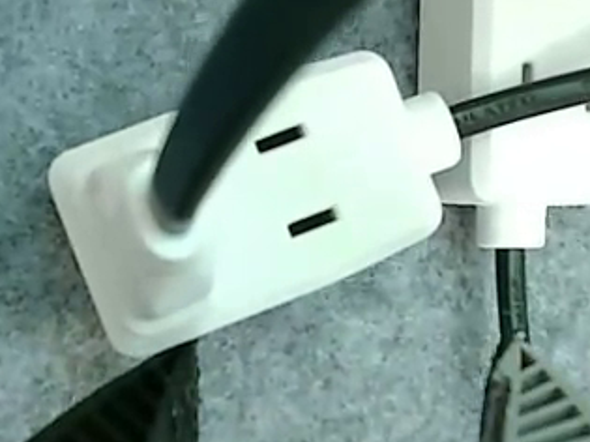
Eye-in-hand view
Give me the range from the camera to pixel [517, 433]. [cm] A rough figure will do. About 10 centimeters.
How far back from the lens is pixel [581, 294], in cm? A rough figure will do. About 16 centimeters.
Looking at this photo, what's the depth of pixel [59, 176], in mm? About 111 millimeters.
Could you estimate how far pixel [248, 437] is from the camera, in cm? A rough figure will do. About 14 centimeters.
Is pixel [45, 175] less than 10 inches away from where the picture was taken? Yes.
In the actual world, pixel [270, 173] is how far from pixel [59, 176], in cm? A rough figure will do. About 3 centimeters.
